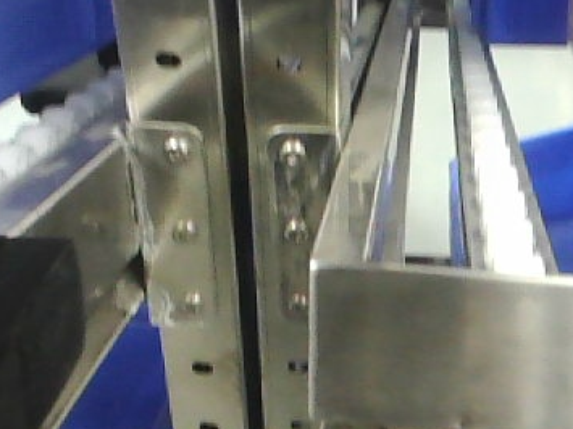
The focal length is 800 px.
For this image, is the spot at column 241, row 345 less than 780mm away from the camera?
[1] Yes
[2] No
-> 1
For this image, is the spot at column 157, row 276 less than 200mm away from the camera?
[1] No
[2] Yes
-> 1
For this image, is the spot at column 278, row 110 less than 200mm away from the camera?
[1] No
[2] Yes
-> 1
For this image, is the spot at column 142, row 118 less than 750mm away from the camera?
[1] No
[2] Yes
-> 2
